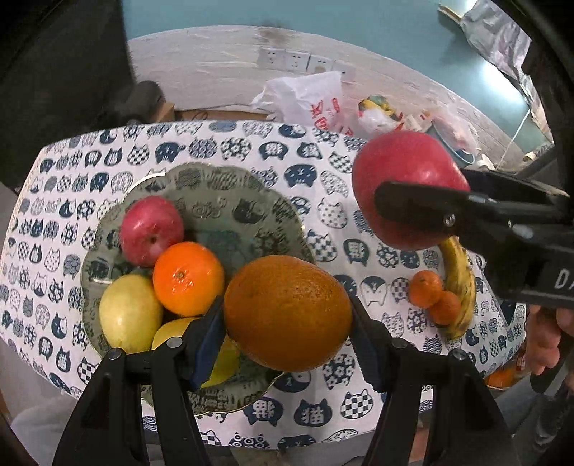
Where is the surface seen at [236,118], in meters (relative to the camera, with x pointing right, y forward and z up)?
(-0.202, 0.791, 0.508)

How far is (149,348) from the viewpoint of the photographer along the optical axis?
152 millimetres

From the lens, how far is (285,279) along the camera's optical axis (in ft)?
0.293

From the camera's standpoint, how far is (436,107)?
1.896 feet

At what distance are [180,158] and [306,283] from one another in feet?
0.872

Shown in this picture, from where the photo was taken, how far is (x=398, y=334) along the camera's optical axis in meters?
0.227

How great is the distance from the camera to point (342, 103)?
638 millimetres

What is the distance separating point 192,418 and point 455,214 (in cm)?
10.7

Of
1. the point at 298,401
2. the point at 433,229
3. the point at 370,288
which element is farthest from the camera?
the point at 370,288

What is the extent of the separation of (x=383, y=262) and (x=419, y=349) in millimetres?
130

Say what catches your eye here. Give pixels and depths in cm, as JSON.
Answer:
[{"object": "banana", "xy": [460, 286], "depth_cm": 24.6}, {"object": "small red apple", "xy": [150, 229], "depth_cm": 17.5}, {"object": "plate", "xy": [229, 193], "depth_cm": 24.2}]

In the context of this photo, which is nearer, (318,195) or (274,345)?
(274,345)

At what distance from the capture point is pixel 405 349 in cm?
6.6

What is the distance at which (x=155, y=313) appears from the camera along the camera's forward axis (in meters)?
0.164

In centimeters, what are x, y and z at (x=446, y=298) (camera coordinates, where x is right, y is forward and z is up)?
(20.9, 22.4, -7.4)

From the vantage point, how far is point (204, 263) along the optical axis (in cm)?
17.6

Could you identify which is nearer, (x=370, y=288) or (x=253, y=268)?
(x=253, y=268)

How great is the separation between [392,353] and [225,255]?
197mm
